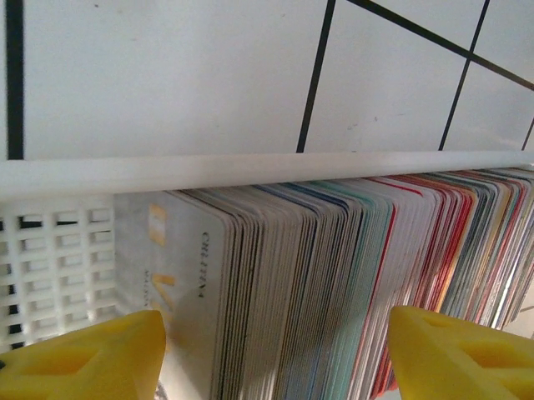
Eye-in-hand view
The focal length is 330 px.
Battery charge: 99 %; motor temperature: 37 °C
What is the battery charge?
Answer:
99 %
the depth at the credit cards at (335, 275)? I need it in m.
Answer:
0.09
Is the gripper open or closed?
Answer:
The gripper is open.
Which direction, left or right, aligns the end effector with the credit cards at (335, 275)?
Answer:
right
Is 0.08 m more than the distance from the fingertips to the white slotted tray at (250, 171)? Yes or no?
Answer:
yes
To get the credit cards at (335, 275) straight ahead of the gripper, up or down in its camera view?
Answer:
up
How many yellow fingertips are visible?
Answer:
There are two yellow fingertips.
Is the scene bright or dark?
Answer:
Bright
